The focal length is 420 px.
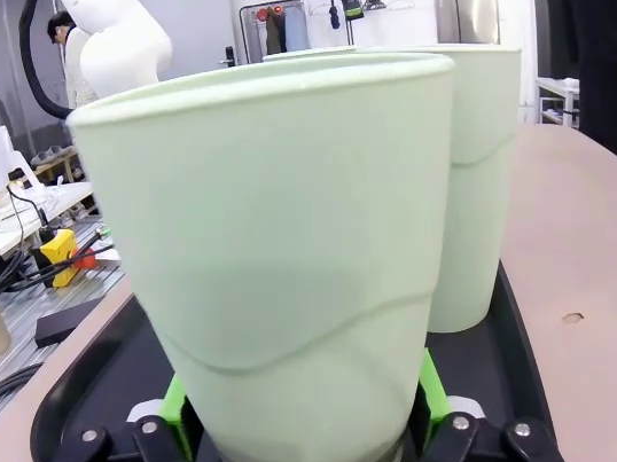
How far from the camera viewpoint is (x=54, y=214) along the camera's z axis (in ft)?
2.726

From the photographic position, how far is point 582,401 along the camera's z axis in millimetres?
168

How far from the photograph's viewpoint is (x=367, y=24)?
344.5 centimetres

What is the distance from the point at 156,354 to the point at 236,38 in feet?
13.244

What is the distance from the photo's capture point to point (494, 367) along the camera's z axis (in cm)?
19.8

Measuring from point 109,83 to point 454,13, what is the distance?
3.656 m

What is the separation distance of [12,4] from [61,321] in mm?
3221

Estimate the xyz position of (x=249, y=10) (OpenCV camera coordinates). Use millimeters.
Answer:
(-556, -2120, 3595)

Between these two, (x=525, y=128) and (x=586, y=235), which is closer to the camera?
(x=586, y=235)

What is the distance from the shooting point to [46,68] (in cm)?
275.6

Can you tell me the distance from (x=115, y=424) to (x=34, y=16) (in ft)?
11.967

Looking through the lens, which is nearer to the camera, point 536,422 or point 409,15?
point 536,422

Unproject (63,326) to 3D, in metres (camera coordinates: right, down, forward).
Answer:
(-0.342, 0.130, 0.502)

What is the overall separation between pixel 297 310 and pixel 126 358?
21.3 cm

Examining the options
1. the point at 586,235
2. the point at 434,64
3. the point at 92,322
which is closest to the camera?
the point at 434,64

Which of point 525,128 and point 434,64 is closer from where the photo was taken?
point 434,64

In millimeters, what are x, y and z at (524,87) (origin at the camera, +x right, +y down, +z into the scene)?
(2088, -1402, 3497)

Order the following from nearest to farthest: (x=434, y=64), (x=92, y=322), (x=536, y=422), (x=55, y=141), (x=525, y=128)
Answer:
(x=434, y=64)
(x=536, y=422)
(x=92, y=322)
(x=525, y=128)
(x=55, y=141)

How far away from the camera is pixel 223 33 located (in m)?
3.685

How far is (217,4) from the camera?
11.695 feet

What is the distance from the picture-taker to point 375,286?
7.2cm

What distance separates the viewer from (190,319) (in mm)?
74

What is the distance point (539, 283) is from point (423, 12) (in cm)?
378.1
